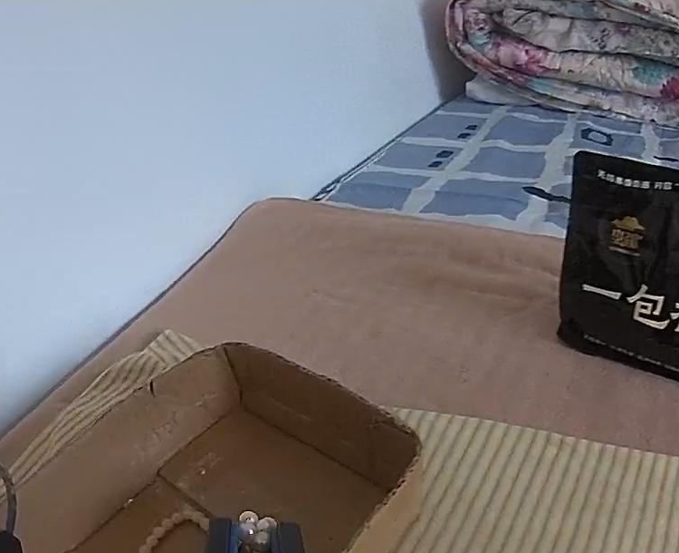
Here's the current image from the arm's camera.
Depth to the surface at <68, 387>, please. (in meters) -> 0.446 meters
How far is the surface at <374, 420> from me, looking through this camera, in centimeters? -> 29.8 centimeters
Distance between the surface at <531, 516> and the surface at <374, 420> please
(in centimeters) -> 11.2 centimeters
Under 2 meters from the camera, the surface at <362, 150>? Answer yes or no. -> yes
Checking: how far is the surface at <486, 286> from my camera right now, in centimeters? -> 50.2 centimeters
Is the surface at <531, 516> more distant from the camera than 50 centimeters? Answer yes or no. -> no
